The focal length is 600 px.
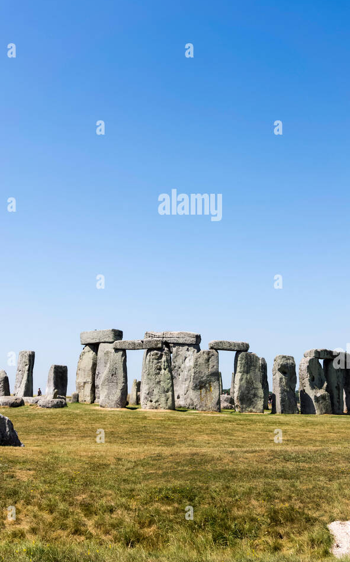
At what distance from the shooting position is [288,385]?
32.4 m

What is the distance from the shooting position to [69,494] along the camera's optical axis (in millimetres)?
14086

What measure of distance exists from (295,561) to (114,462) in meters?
6.21

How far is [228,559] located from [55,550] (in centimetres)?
339

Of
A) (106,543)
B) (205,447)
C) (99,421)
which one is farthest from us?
(99,421)

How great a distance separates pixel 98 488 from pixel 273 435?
9819mm

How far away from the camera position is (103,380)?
3203 centimetres

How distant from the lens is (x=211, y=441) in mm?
20722

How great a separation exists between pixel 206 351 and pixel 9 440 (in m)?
14.1

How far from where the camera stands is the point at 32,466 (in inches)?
618

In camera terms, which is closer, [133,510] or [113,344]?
[133,510]

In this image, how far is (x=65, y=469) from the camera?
15.7 m

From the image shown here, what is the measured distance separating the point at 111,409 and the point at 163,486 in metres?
15.9

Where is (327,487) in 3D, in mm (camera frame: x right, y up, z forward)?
(3711, -5009, 14893)

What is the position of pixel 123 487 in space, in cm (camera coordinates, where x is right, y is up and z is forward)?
(-122, -489, 1467)

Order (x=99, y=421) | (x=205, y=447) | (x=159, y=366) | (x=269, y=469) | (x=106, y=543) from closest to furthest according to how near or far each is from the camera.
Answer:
(x=106, y=543), (x=269, y=469), (x=205, y=447), (x=99, y=421), (x=159, y=366)

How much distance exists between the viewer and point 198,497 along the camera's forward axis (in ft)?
47.1

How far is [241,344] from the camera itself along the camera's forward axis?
31880 millimetres

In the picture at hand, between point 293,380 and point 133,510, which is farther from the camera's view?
point 293,380

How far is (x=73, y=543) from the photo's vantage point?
40.9ft

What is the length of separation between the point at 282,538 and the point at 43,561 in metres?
4.94

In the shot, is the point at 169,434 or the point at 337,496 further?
the point at 169,434

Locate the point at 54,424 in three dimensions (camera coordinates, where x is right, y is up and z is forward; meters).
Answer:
(-4.95, -5.88, 25.22)
